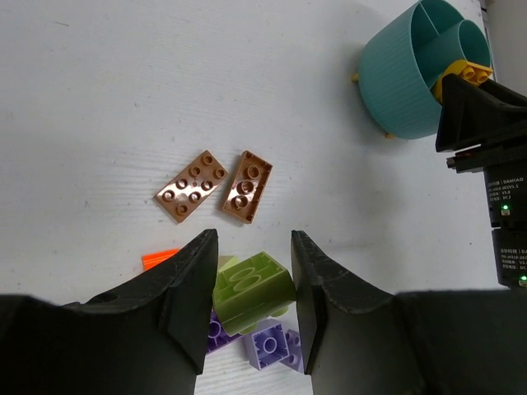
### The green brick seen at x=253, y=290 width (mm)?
33 mm

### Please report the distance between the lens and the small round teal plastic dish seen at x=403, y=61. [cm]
34.0 cm

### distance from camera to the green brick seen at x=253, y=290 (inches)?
5.0 in

